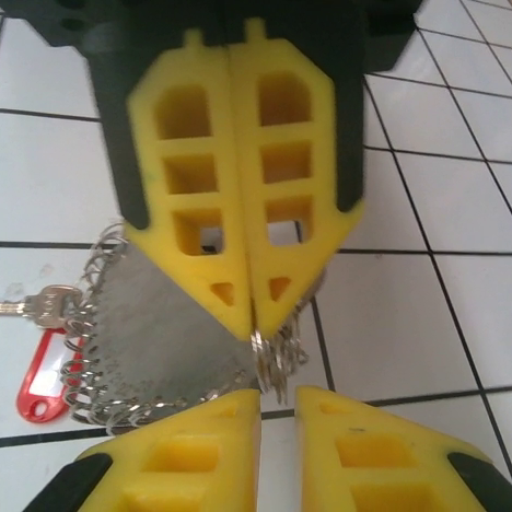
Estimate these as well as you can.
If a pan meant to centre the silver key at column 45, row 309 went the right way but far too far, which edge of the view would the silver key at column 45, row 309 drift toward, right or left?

right

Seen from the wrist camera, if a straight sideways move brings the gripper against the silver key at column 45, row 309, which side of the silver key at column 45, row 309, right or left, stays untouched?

left

